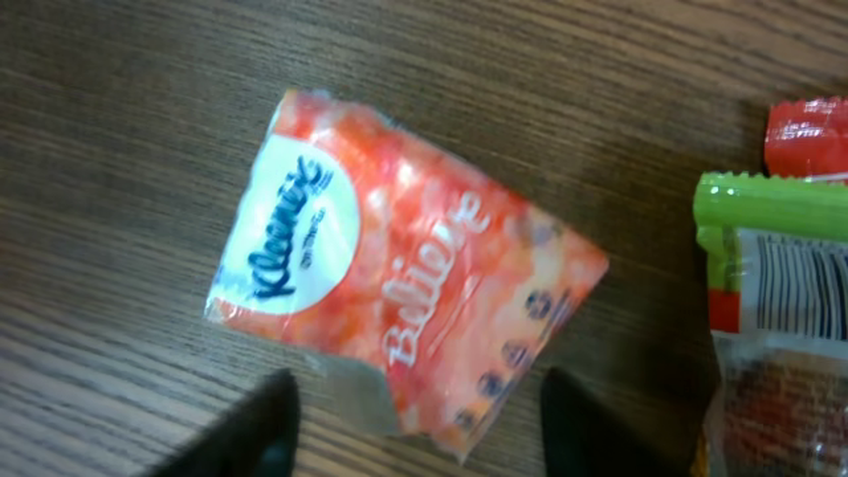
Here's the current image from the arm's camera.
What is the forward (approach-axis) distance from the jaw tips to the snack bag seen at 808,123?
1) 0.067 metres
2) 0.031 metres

2

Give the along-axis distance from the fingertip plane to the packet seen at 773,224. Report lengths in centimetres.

1.0 centimetres

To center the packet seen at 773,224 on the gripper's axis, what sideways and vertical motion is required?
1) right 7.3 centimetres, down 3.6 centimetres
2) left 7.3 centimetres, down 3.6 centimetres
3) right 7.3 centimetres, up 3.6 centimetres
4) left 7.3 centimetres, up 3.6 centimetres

3

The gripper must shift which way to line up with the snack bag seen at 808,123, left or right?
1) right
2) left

1

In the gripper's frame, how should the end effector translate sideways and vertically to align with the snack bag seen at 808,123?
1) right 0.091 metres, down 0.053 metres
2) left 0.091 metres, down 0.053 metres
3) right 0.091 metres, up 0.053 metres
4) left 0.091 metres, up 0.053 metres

3

